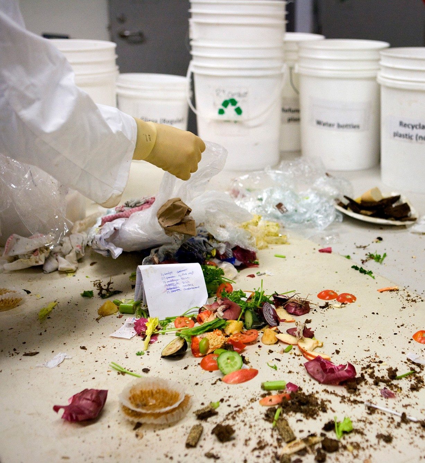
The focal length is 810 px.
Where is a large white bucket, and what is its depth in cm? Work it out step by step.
Position in the image: (340, 102)
Edges: (337, 39), (344, 169)
Span in pixels = sqrt((344 - 337)^2 + (169 - 39)^2) = 130 px
Physical span: about 38.6 cm
Distance from the camera = focal length * physical span / span in pixels = 810 * 38.6 / 130 = 240.5 cm
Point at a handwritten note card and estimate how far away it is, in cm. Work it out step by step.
Position in the image: (170, 288)
Edges: (135, 289), (205, 287)
Span in pixels = sqrt((205 - 135)^2 + (289 - 287)^2) = 70 px
Physical span: about 14.7 cm
Distance from the camera = focal length * physical span / span in pixels = 810 * 14.7 / 70 = 170.1 cm
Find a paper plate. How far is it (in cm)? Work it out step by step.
Position in the image: (382, 220)
Edges: (337, 210), (416, 213)
Span in pixels = sqrt((416 - 337)^2 + (213 - 210)^2) = 79 px
Physical span: about 20.2 cm
Distance from the camera = focal length * physical span / span in pixels = 810 * 20.2 / 79 = 207.1 cm
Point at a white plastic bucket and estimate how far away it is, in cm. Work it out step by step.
Position in the image: (292, 93)
Edges: (287, 155), (297, 32)
Span in pixels = sqrt((297 - 287)^2 + (155 - 32)^2) = 123 px
Physical span: about 40.6 cm
Distance from the camera = focal length * physical span / span in pixels = 810 * 40.6 / 123 = 267.4 cm
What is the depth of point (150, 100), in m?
2.48
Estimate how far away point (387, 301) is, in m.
1.71
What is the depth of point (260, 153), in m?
2.46
